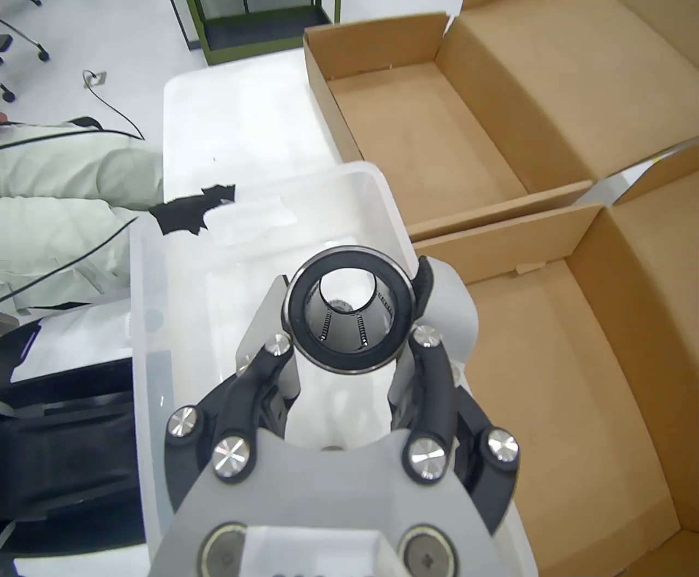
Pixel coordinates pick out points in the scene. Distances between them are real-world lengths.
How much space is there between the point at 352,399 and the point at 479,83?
1.357 ft

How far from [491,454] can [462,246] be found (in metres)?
0.18

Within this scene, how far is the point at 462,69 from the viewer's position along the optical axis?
344 millimetres

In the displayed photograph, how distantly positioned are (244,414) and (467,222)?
216 mm

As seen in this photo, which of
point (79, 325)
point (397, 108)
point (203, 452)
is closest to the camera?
point (203, 452)

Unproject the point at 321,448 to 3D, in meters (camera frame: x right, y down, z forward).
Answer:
(-0.017, 0.147, 0.218)

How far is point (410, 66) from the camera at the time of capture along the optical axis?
38.4cm

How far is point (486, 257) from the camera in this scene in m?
0.23

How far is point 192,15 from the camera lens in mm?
1023

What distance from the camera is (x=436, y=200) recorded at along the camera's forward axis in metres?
0.30

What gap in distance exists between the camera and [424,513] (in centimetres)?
4.9

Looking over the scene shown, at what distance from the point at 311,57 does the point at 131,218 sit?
0.42 metres

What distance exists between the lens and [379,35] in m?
0.34

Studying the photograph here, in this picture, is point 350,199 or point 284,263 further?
point 284,263

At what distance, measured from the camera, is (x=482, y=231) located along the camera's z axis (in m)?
0.21

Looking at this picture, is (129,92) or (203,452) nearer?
(203,452)

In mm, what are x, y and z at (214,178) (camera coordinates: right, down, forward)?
(-157, -121, 322)
